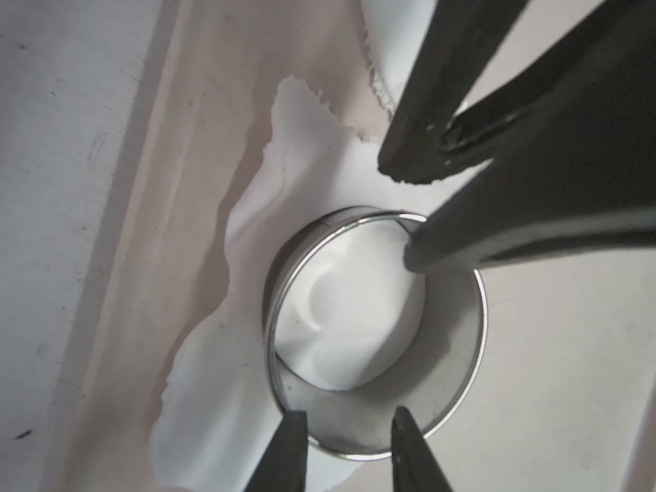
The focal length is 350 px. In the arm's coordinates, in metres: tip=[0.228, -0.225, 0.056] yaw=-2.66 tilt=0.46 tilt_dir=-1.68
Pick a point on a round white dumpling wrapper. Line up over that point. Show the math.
Round white dumpling wrapper: at (346, 316)
Where the gripper would land: (287, 344)
Offset right in the picture ≈ 0.022 m
Offset up in the picture ≈ 0.008 m
Picture right, in the arm's axes = (cos(yaw), sin(yaw)) = (cos(-2.66), sin(-2.66)) = (-0.886, -0.463)
Picture up, in the arm's axes = (-sin(yaw), cos(yaw)) = (0.463, -0.886)
Move = offset right × picture right + offset up × picture up = 0.022 × (-0.886, -0.463) + 0.008 × (0.463, -0.886) = (-0.016, -0.017) m
Goal = tip + move = (0.228, -0.225) + (-0.016, -0.017) = (0.212, -0.242) m
Length of the move = √((-0.016)² + (-0.017)²) = 0.023 m
Lined up to begin with (within 0.02 m)? 0.023 ≥ 0.02, so no
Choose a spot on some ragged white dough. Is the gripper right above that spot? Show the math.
Ragged white dough: at (228, 370)
Where the gripper would land: (287, 344)
Offset right in the picture ≈ -0.021 m
Offset up in the picture ≈ -0.008 m
Picture right, in the arm's axes = (cos(yaw), sin(yaw)) = (cos(-2.66), sin(-2.66)) = (-0.886, -0.463)
Picture up, in the arm's axes = (-sin(yaw), cos(yaw)) = (0.463, -0.886)
Move = offset right × picture right + offset up × picture up = -0.021 × (-0.886, -0.463) + (-0.008) × (0.463, -0.886) = (0.015, 0.017) m
Goal = tip + move = (0.228, -0.225) + (0.015, 0.017) = (0.243, -0.208) m
Length of the move = √(0.015² + 0.017²) = 0.023 m
Lined up (within 0.02 m)? 0.023 ≥ 0.02, so no
